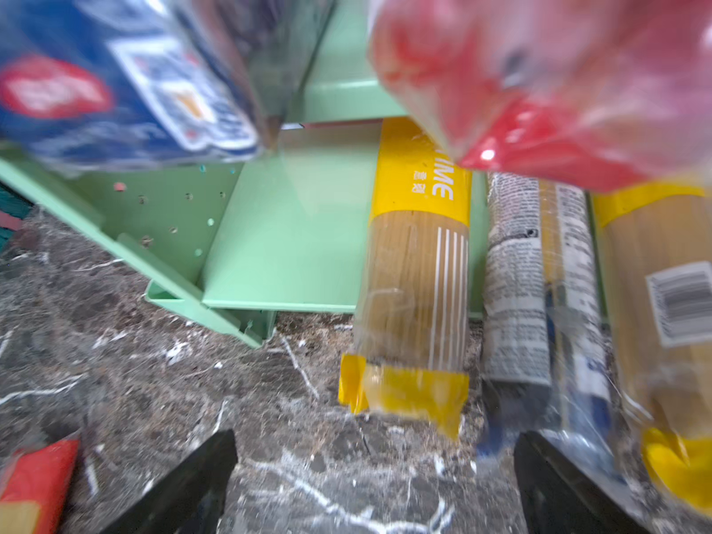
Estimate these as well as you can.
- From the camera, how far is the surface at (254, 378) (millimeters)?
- Estimated at 341 mm.
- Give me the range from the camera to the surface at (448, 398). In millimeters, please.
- The surface at (448, 398) sits about 149 mm away.
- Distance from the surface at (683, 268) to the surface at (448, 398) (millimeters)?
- Approximately 135 mm.
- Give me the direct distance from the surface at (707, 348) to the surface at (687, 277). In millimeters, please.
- That's roughly 35 mm.
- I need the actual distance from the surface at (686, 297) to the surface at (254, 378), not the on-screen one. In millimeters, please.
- I get 358 mm.
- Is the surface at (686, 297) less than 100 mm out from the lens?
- nope
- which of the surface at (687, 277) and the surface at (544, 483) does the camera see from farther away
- The farther one is the surface at (687, 277).
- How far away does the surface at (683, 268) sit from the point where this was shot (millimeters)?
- Approximately 142 mm.
